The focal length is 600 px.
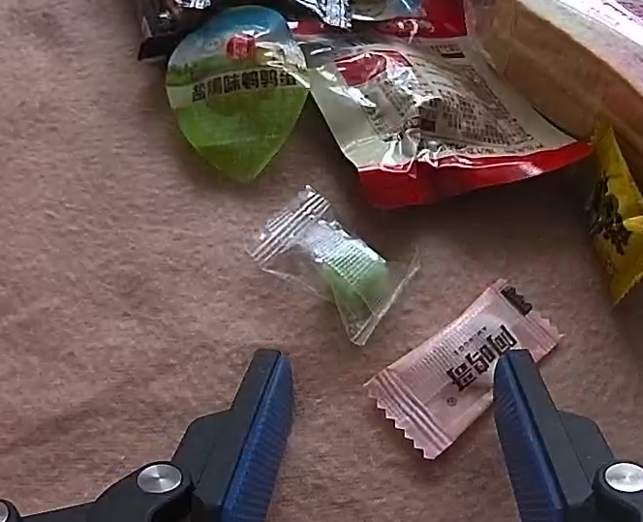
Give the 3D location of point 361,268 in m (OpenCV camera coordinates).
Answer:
(0.009, 0.002, 0.136)

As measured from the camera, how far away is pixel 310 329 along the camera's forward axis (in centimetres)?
13.6

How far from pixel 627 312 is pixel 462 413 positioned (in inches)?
2.30

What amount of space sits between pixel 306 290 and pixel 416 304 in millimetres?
27

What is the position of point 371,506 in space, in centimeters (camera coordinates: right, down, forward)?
(0.9, 5.1, 11.6)

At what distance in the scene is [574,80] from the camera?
0.517 feet

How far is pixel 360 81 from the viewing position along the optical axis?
0.164m

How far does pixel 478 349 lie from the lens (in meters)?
0.135

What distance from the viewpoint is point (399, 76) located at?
0.529 ft

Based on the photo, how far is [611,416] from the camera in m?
0.130

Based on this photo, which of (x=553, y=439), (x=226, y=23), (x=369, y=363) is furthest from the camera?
(x=226, y=23)

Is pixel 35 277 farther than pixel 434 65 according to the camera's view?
No

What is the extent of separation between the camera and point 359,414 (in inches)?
4.96

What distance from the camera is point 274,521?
0.112 m

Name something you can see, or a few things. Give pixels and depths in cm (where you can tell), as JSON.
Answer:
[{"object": "pink candy wrapper", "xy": [463, 372], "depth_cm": 13.2}, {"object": "yellow packet", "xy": [618, 218], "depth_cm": 13.9}, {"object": "green jelly cup", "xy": [236, 101], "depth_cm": 15.2}, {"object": "clear green candy", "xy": [343, 271]}, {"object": "pink cloth-covered table", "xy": [17, 247], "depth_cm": 13.6}]

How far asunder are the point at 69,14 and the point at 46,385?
0.424ft

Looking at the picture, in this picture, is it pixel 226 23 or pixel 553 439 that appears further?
pixel 226 23

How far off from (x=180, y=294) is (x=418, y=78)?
0.089 meters
